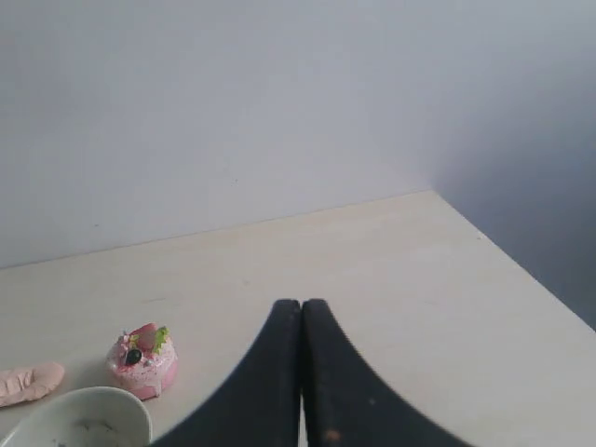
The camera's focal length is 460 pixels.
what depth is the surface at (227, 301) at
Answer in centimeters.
The depth is 57.3 centimeters.

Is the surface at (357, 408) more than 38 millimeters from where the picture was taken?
Yep

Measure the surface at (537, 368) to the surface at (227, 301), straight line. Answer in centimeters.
I'd say 34.7 centimeters.

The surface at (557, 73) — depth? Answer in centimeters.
71.4 centimeters or so.

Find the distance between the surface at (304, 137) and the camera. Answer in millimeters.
672 millimeters from the camera.

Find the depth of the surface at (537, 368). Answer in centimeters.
About 46.0 centimeters.

